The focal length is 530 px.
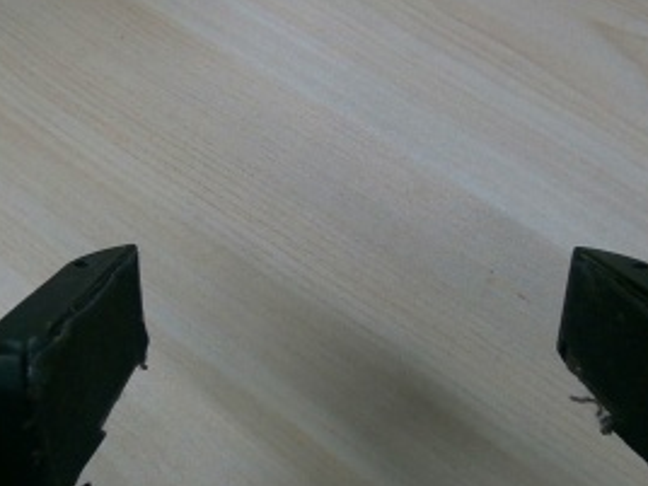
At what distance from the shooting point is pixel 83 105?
6.51 inches

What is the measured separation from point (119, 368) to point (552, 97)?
0.14 meters

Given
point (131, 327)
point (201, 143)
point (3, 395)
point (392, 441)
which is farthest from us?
point (201, 143)

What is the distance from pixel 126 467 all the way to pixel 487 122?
142mm

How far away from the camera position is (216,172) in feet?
0.52

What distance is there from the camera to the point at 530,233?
0.15 metres

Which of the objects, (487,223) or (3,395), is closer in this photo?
(3,395)

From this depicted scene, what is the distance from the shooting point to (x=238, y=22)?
6.71 inches

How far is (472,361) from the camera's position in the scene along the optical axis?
0.14 m

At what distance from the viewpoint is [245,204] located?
15.5 centimetres

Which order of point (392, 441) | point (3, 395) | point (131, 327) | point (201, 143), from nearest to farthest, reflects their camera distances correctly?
point (3, 395) → point (131, 327) → point (392, 441) → point (201, 143)

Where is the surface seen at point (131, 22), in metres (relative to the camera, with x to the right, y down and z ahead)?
(-0.064, -0.074, 0.172)

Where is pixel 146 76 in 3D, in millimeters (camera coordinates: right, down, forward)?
(-57, -54, 167)

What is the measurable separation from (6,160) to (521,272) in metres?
0.16

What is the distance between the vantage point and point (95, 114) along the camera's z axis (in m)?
0.16

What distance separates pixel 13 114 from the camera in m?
0.17

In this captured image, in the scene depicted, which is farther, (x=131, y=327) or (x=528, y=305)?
(x=528, y=305)

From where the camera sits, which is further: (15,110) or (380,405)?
(15,110)

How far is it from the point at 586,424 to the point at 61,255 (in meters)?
0.15

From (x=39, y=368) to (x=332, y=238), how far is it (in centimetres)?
9.8

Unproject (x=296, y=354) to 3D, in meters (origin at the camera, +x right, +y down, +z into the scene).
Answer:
(-0.008, 0.031, 0.145)

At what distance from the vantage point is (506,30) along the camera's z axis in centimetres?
16.6
